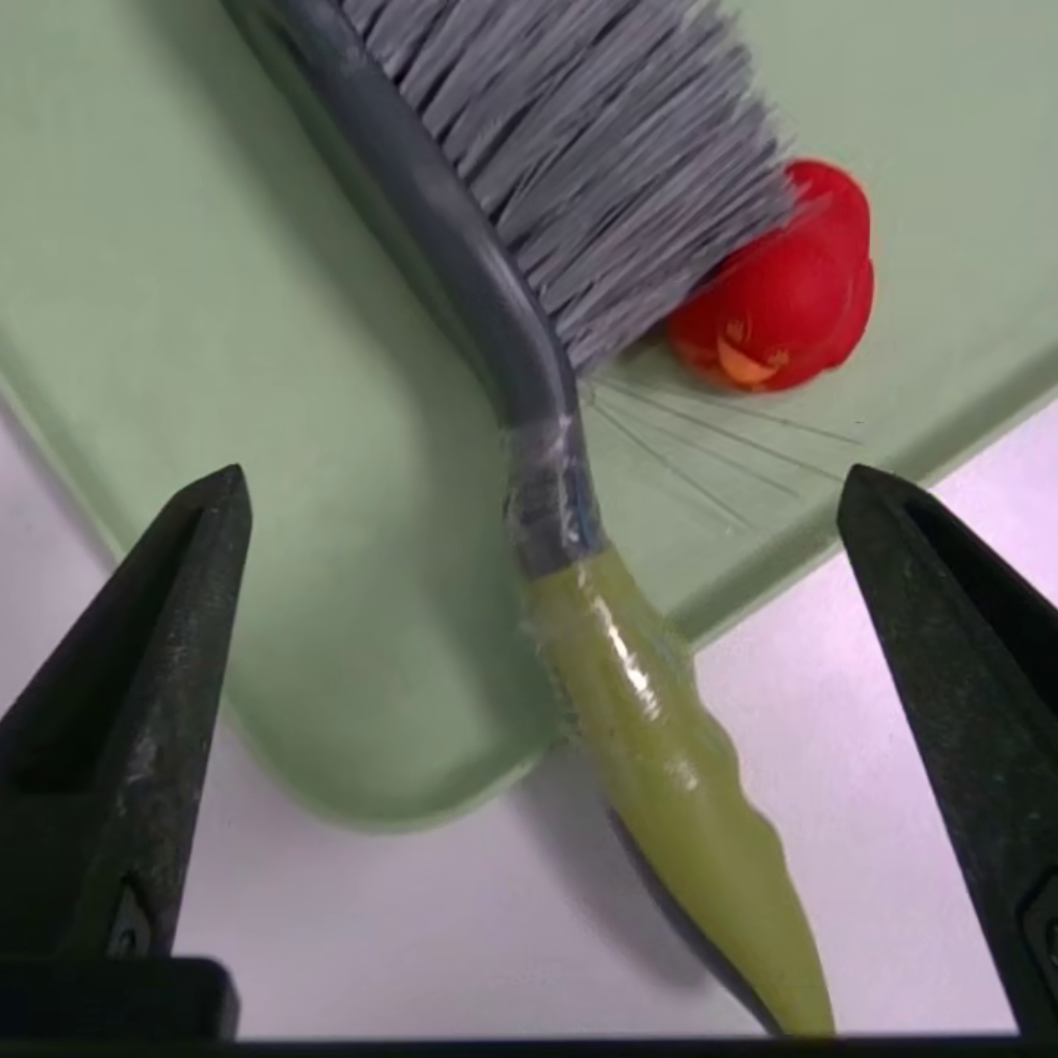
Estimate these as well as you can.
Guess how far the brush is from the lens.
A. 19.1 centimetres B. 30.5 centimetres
A
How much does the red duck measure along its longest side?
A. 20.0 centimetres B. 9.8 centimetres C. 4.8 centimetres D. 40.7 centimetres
C
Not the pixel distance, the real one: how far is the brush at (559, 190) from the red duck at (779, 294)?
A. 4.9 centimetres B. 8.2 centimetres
A
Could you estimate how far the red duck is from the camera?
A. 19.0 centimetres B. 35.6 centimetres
A
